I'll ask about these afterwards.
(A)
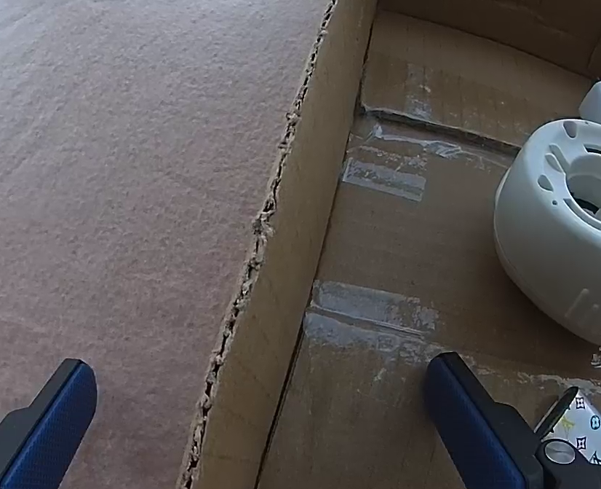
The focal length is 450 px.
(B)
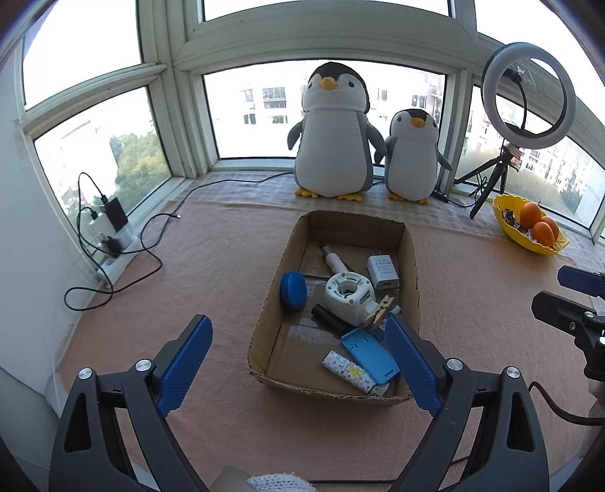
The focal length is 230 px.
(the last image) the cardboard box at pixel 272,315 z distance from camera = 272 millimetres
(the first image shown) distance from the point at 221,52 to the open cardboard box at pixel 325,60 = 102 millimetres
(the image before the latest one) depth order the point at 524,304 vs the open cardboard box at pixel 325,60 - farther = the point at 524,304
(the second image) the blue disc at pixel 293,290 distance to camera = 293 millimetres
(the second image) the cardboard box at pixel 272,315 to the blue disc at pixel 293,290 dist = 43 millimetres
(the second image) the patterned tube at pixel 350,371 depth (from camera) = 233 millimetres
